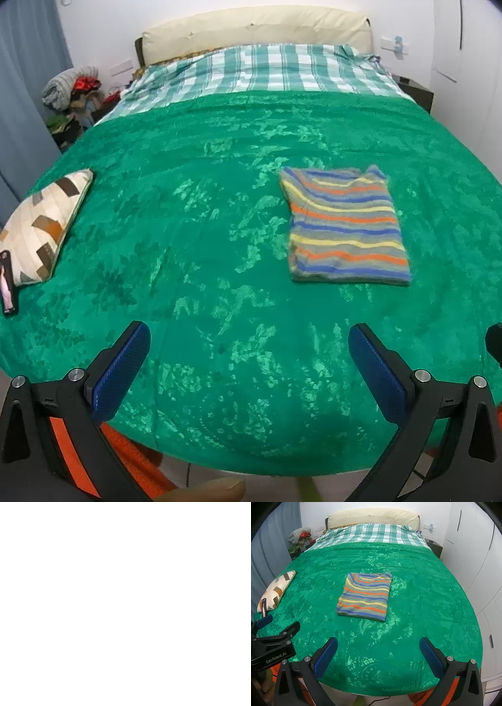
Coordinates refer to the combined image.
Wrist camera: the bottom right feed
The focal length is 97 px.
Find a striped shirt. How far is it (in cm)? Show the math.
Location: (364, 596)
Edge pixels: (343, 590), (388, 597)
Apparent size = √((388 − 343)² + (597 − 590)²) = 46 px
Physical size ≈ 19.3 cm
Distance = focal length × physical size ÷ apparent size = 97 × 19.3 ÷ 46 = 40.7 cm
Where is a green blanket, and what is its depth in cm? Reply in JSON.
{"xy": [423, 596], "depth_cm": 41.1}
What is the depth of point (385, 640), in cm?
30.6
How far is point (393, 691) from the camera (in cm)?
21.2
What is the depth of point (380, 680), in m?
0.23
